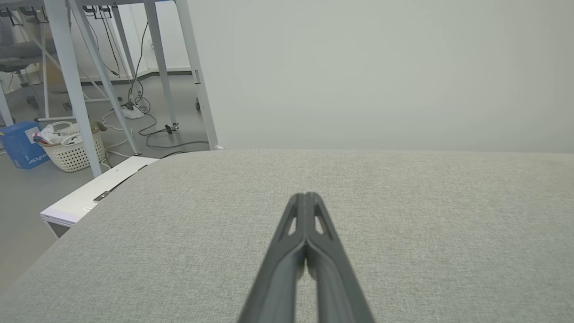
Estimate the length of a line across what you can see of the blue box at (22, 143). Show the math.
Actual size ~ 22.6 cm
Edge pixels: (15, 124), (31, 167)
Apparent size = sqrt((31 - 15)**2 + (167 - 124)**2) = 46 px
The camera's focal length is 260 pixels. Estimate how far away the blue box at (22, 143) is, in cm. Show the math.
Depth = focal length * actual size / apparent size = 260 * 22.6 / 46 = 127.7 cm
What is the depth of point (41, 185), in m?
1.170
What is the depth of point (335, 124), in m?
0.683
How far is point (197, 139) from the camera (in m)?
1.449
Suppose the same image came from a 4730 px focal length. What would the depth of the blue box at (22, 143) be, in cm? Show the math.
Depth = focal length * actual size / apparent size = 4730 * 22.6 / 46 = 2323.9 cm
